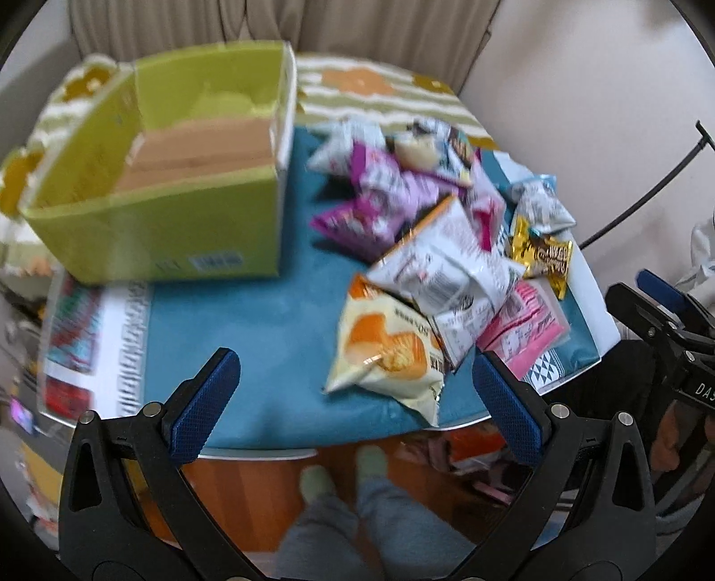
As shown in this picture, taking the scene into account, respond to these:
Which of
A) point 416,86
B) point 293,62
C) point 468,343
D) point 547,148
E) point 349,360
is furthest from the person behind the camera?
point 416,86

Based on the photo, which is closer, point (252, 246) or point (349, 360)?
point (349, 360)

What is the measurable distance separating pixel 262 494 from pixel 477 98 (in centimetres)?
178.2

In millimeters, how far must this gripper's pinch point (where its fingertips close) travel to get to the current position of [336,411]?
92

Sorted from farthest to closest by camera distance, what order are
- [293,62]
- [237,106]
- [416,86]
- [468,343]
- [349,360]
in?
[416,86] > [237,106] > [293,62] > [468,343] > [349,360]

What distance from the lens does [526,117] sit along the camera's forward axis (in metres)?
0.771

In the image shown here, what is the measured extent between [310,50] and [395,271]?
129.4cm

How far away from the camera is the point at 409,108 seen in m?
0.823

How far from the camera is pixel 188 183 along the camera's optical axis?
128mm

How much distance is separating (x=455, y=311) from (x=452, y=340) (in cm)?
2.2

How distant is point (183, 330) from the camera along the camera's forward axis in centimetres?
19.3

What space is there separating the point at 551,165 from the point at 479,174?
2.400 ft

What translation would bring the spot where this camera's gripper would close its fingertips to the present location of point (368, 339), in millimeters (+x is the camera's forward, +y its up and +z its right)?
(35, -3, 7)

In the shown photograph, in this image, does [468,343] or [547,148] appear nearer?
[468,343]

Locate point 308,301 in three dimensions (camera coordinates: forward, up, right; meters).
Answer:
(0.232, -0.021, -0.042)

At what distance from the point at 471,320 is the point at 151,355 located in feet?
0.838

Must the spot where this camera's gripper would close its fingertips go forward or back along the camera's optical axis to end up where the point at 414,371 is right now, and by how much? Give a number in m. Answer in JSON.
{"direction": "forward", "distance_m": 0.037}

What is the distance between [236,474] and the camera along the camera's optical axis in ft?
2.017

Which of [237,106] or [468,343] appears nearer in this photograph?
[468,343]

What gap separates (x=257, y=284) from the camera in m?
0.228

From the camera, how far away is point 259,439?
0.167 metres

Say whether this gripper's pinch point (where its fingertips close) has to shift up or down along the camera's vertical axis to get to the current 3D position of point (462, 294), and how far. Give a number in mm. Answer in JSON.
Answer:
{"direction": "up", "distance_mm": 23}

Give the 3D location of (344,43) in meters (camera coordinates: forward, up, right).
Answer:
(0.921, 1.076, -0.058)

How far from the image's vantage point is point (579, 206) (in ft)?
2.051

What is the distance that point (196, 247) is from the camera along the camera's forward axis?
0.178 m

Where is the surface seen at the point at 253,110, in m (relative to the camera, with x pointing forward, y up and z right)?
(0.332, 0.248, -0.155)

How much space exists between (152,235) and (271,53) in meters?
0.304
